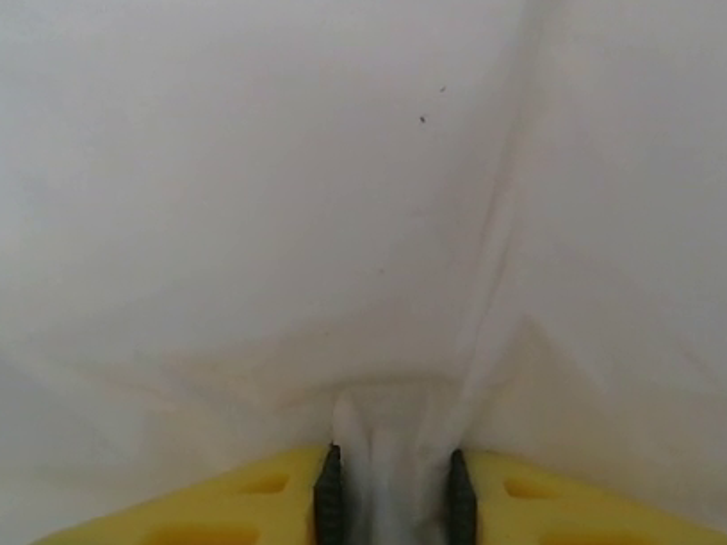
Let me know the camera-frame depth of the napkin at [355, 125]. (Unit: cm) 9.1
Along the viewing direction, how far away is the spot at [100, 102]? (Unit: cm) 9.5
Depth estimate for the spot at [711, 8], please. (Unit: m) 0.091
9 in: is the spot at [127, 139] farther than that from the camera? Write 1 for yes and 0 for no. 0
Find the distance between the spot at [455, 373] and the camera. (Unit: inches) 3.4
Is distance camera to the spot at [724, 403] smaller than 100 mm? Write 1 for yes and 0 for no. 1
